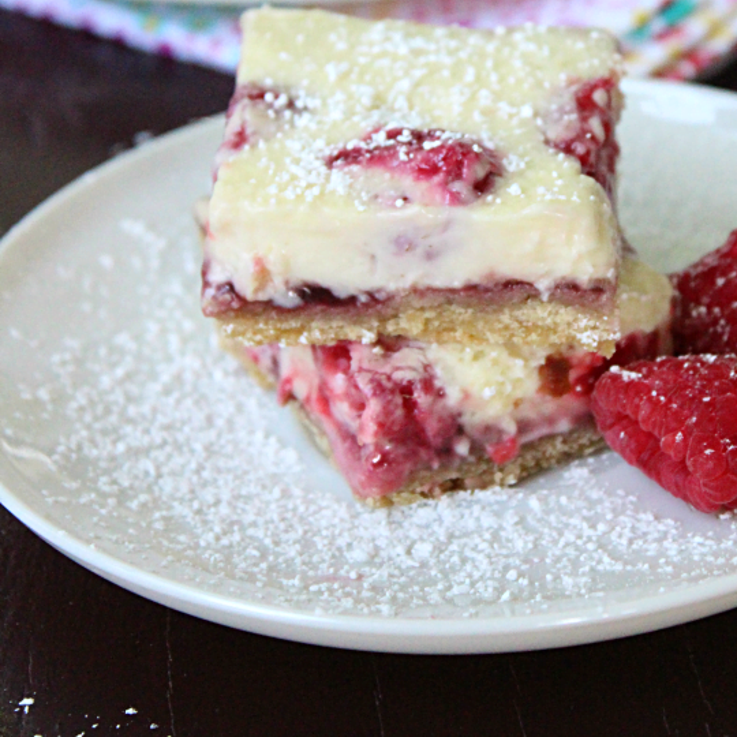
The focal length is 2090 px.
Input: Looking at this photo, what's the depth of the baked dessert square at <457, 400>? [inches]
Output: 10.6
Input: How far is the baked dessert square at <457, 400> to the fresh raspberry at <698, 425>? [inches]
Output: 1.4
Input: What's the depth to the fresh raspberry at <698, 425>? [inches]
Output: 9.9
